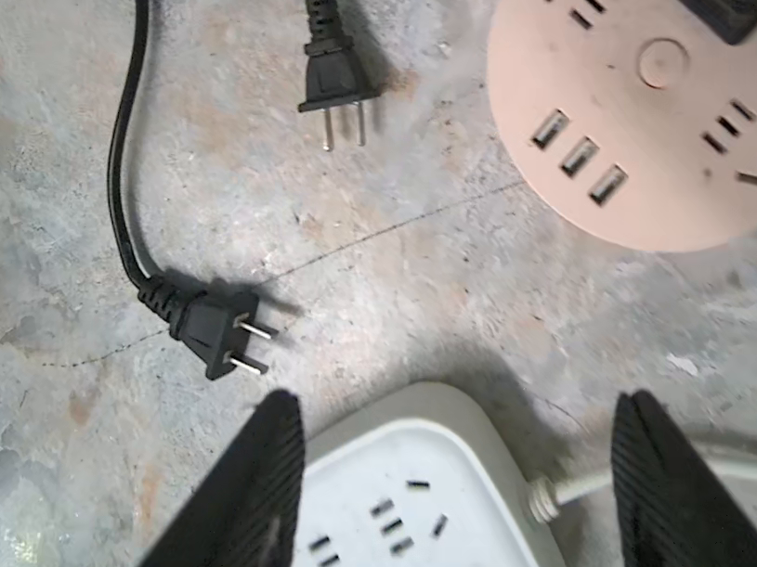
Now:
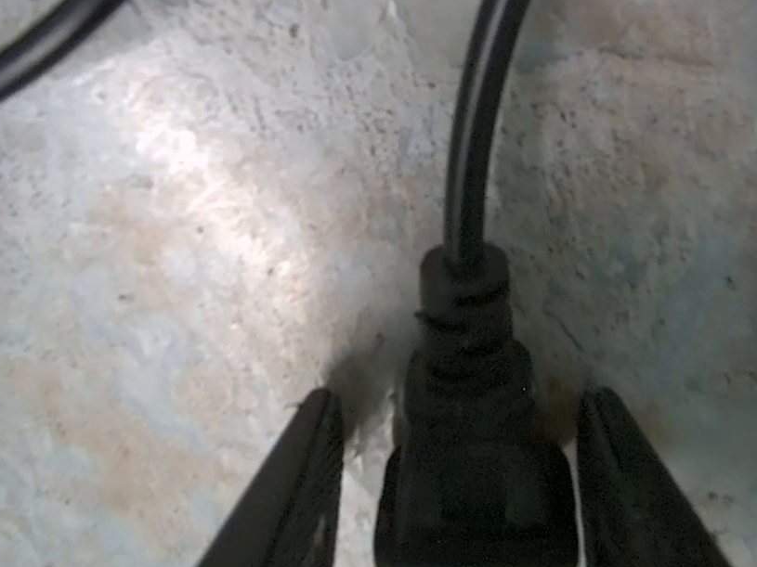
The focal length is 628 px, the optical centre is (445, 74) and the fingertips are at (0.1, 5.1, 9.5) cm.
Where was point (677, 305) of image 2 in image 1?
[411, 18]
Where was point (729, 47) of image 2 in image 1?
out of view
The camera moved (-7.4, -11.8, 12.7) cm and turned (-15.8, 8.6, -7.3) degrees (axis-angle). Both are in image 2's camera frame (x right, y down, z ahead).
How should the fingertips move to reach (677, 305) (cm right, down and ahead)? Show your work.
In image 1: (411, 18)
Lens distortion: small
Corrected for the turn = (411, 18) rotated by (15.8, -8.6, 7.3) degrees = (329, -179)
Parallax in y = -179 - 305 = -484 px
Pixels from centre = -179 - 74 = -253 px
Depth = (focal length · move down - pixels from centre · move ahead) / parallax = (628 · (-11.8) - (-253) · 12.7) / (-484) = (-7410.4 - (-3213.1)) / (-484) = -4197.3 / (-484) = 8.7 cm
Right of the camera ≈ 3.2 cm
Down from the camera ≈ 3.0 cm
From the fingertips = (right, down, depth) - fingertips = (3.2, 3.0, 8.7) - (0.1, 5.1, 9.5) = (3.1, -2.1, -0.8) cm
Between the fingers? no
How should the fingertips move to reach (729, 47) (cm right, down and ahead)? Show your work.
In image 1: out of view, so can't triangulate
Depth by eye ≈ 8.2 cm
Right of the camera = (x - centre x) · depth / focal length = (729 - 445) · 8.2 / 628 = 3.7 cm
Down from the camera = (y - centre y) · depth / focal length = (47 - 74) · 8.2 / 628 = -0.4 cm
From the fingertips = (right, down, depth) - fingertips = (3.7, -0.4, 8.2) - (0.1, 5.1, 9.5) = (3.6, -5.5, -1.3) cm
Between the fingers? no
